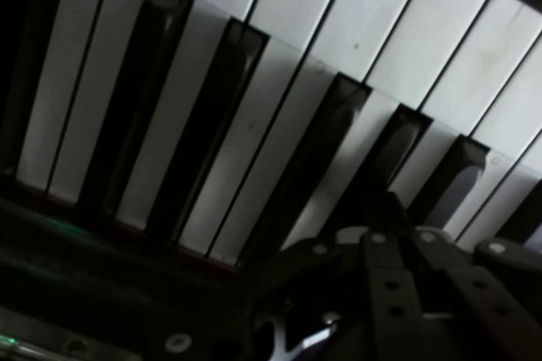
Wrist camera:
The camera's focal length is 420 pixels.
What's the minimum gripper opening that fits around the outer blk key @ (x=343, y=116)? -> 15 mm
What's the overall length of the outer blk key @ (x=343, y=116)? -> 84 mm
